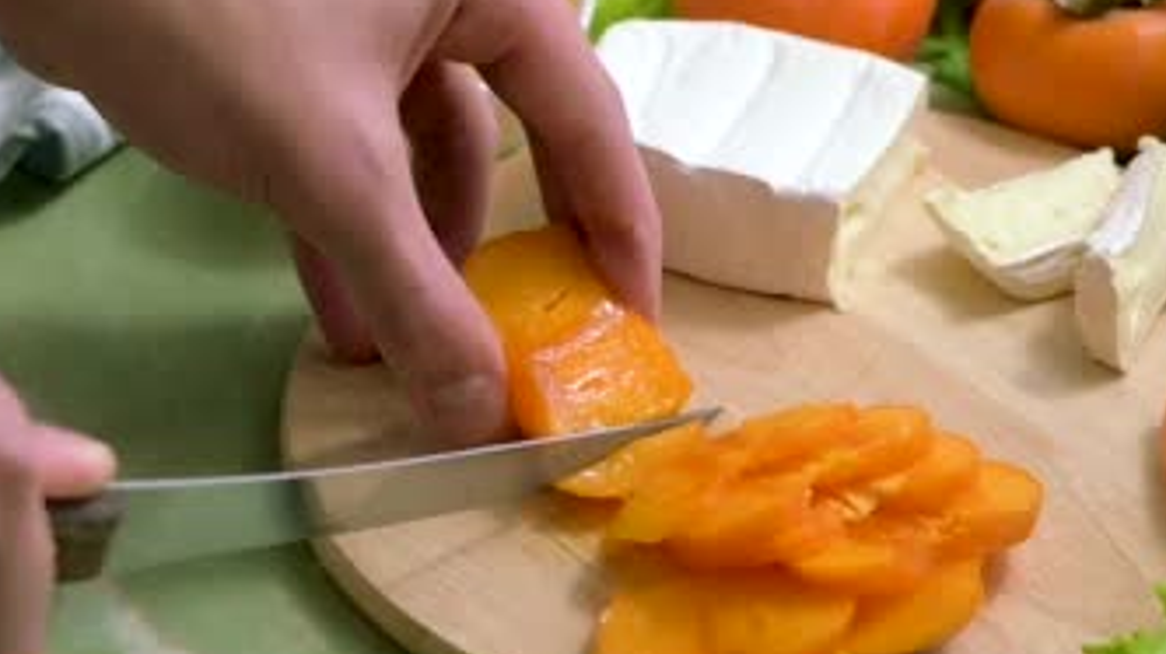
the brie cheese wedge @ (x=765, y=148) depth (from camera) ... 93.2cm
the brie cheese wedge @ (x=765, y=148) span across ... 6.8cm
